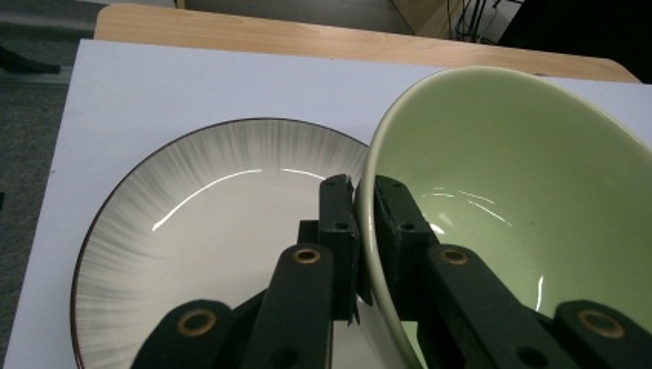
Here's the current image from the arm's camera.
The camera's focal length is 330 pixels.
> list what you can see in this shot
A green bowl, a white plate with a grey streaked rim, black gripper fingers, and a table with a white cover on it.
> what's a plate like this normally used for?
It's normally used for serving and eating food.
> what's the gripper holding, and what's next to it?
The gripper is holding the green bowl by its rim, next to the white plate.
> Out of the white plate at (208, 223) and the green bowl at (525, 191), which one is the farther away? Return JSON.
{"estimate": "white plate"}
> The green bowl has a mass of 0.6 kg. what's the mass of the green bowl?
The green bowl has a mass of 0.6 kg.
